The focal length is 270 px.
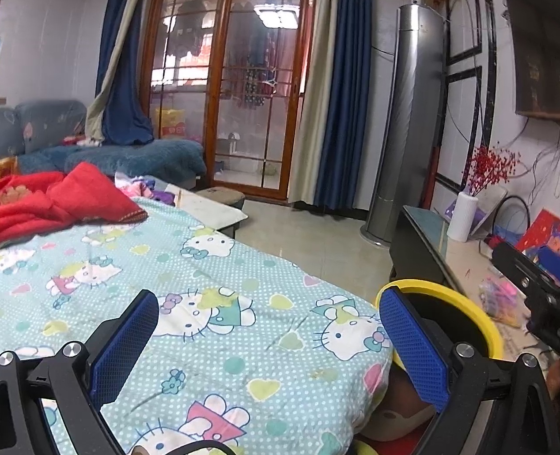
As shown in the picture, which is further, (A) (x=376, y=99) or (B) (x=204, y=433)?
(A) (x=376, y=99)

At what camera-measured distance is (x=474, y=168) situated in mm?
941

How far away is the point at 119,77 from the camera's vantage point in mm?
1969

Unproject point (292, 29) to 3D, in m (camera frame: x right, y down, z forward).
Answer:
(0.141, -1.804, 2.005)

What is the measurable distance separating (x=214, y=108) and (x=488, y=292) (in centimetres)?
247.3

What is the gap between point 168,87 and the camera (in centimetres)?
233.3

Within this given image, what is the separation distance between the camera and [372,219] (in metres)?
1.930

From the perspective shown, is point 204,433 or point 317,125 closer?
point 204,433

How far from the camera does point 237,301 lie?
33.2 centimetres

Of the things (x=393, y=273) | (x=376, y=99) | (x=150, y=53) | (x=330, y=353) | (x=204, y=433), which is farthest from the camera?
(x=150, y=53)

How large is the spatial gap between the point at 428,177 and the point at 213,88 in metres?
1.990

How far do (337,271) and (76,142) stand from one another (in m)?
2.450

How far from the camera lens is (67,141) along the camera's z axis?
192.7cm

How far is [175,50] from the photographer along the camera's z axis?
218.6cm

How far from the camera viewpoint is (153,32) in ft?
6.770

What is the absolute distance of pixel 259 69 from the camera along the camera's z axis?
2.213m

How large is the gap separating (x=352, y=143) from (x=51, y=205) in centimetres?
200.1

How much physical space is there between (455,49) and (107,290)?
89.36 inches

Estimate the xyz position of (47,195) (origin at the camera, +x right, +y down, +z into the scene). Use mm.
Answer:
(-473, -62, 401)

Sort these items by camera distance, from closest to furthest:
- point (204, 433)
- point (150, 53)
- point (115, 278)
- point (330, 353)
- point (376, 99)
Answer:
point (204, 433)
point (330, 353)
point (115, 278)
point (376, 99)
point (150, 53)

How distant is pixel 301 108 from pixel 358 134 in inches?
19.04

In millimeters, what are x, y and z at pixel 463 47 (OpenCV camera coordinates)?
(1266, -1192, 1213)

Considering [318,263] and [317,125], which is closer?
[318,263]
